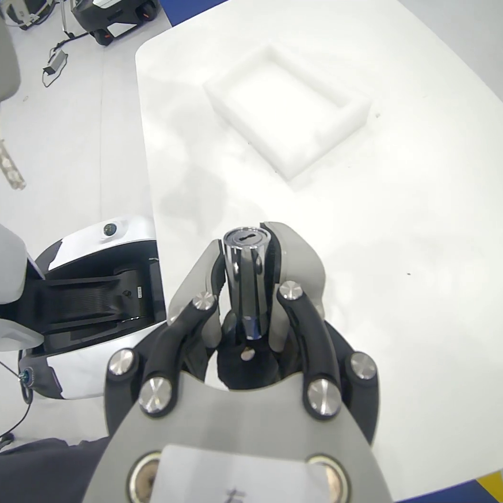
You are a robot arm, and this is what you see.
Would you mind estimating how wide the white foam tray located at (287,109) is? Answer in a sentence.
Width-wise, the white foam tray located at (287,109) comes in at 0.169 metres.
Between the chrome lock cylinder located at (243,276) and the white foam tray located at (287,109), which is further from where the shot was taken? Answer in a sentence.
Comparing the white foam tray located at (287,109) with the chrome lock cylinder located at (243,276), the object at greater depth is the white foam tray.
